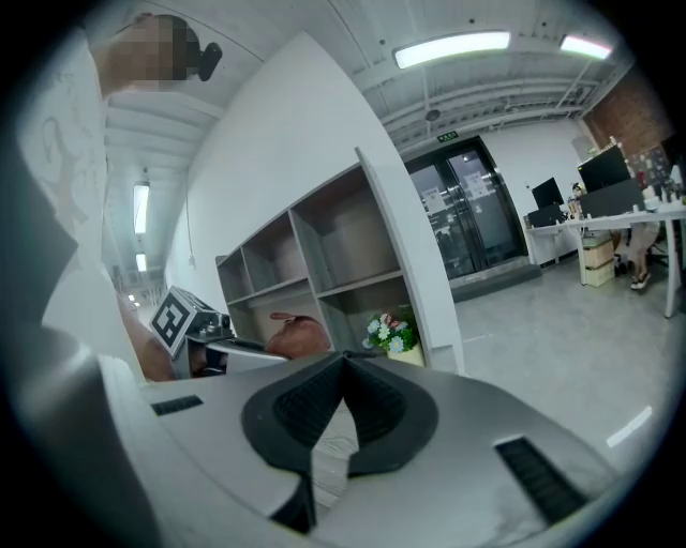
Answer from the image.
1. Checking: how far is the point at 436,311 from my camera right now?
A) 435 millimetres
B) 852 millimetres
A)
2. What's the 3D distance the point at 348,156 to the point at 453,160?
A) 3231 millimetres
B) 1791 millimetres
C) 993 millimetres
A)
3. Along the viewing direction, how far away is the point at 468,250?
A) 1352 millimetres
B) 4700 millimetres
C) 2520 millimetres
C)
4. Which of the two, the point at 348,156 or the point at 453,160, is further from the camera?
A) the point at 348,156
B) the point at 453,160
B)
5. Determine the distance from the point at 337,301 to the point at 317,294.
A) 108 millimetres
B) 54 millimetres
A)
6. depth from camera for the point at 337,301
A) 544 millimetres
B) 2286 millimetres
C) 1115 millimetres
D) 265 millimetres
A)
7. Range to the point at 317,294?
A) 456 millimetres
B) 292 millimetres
A)
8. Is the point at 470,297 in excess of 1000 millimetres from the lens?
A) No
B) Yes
B)
